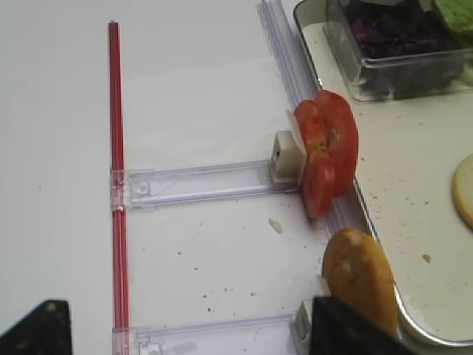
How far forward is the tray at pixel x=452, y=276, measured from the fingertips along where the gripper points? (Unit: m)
The tray at pixel x=452, y=276 is 0.210 m ahead.
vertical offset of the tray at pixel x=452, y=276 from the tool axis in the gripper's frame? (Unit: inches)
You'd move 3.8 in down.
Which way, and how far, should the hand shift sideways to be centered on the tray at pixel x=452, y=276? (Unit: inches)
Something like 7.4 in to the right.
